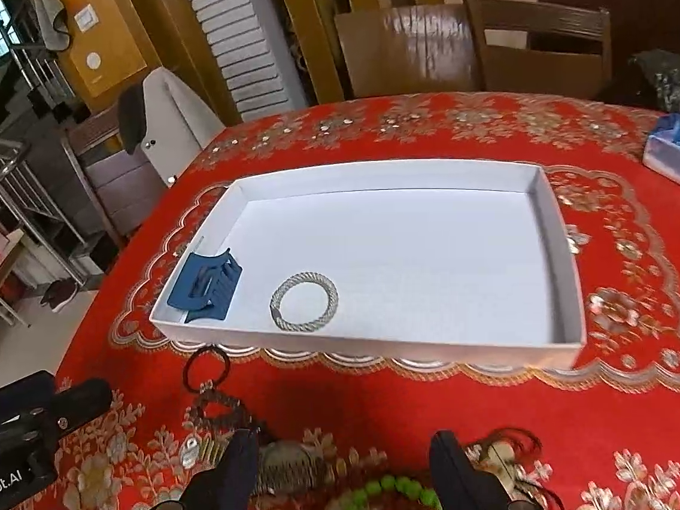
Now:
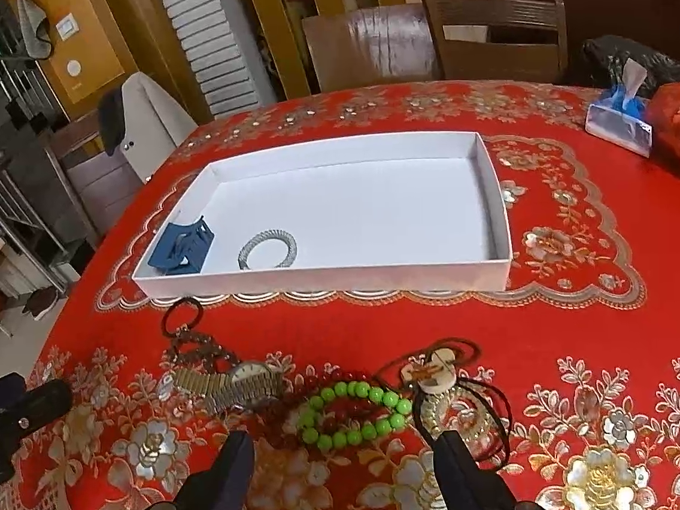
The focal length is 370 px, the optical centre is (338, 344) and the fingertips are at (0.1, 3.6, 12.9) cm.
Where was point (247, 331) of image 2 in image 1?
[281, 397]
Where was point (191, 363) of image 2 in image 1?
[217, 429]
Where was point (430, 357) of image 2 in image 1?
[487, 452]
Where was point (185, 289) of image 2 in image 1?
[209, 337]
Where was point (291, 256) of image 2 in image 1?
[332, 309]
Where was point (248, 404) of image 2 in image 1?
[284, 489]
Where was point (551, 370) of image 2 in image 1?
[608, 466]
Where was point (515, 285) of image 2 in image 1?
[578, 364]
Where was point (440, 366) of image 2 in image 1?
[499, 467]
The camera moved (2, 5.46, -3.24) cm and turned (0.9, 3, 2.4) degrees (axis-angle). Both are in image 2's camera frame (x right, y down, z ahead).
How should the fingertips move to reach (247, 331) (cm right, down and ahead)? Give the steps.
In image 1: (281, 397)
Lens distortion: small
With the camera's turn undone = (281, 397) rotated by (-0.9, -3, -2.4) degrees = (263, 406)
Parallax in y = 406 - 331 = 75 px
Pixels from centre = 406 - 344 = 62 px
Depth = (focal length × move down - pixels from centre × move ahead) / parallax = (370 × 5.46 - 62 × (-3.24)) / 75 = (2020.2 - (-200.88)) / 75 = 2221.08 / 75 = 29.6 cm
Right of the camera ≈ -7.5 cm
Down from the camera ≈ -1.1 cm
Offset = (right, down, depth) - fingertips = (-7.5, -1.1, 29.6) - (0.1, 3.6, 12.9) = (-7.6, -4.7, 16.7) cm
Is that point where the fingertips would close? no
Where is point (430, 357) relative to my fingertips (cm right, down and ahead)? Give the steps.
In image 1: (487, 452)
Lens distortion: too large to triangulate
Depth by eye ≈ 24.1 cm
Right of the camera = (x - centre x) × depth / focal length = (430 - 338) × 24.1 / 370 = 6.0 cm
Down from the camera = (y - centre y) × depth / focal length = (357 - 344) × 24.1 / 370 = 0.8 cm
Offset = (right, down, depth) - fingertips = (6.0, 0.8, 24.1) - (0.1, 3.6, 12.9) = (5.9, -2.8, 11.2) cm
Is that point where the fingertips would close? no
